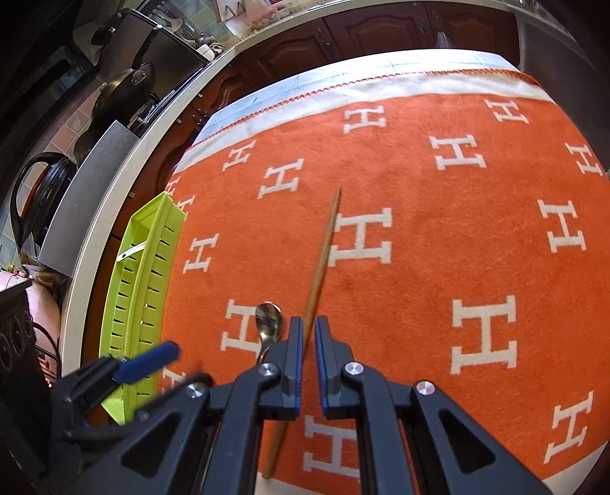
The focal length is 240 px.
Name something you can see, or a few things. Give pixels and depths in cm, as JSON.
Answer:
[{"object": "lime-green slotted plastic utensil tray", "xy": [149, 267], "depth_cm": 22.5}, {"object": "small shiny metal spoon", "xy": [269, 324], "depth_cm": 16.2}, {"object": "single thin brown wooden chopstick", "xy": [320, 263], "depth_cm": 17.1}]

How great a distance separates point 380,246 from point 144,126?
0.644m

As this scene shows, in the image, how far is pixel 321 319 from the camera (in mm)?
119

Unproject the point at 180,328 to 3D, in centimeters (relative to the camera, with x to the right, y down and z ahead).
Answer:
(-13.2, 6.9, 21.3)

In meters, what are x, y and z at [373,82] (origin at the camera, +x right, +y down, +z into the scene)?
(0.093, -0.247, 0.239)

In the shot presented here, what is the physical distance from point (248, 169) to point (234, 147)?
0.082 m

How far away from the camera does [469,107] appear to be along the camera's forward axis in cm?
16.2

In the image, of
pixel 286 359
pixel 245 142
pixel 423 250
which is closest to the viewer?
pixel 286 359

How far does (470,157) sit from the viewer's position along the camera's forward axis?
0.479ft

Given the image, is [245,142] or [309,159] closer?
[309,159]

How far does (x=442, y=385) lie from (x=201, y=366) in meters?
0.192

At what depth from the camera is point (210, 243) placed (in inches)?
9.39

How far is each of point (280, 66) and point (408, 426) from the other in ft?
3.369

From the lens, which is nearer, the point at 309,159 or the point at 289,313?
the point at 289,313

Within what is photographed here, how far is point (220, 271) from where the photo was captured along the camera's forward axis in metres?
0.215

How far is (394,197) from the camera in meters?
0.165

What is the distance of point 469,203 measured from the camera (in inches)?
5.33

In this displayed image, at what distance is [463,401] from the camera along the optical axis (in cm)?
9.4
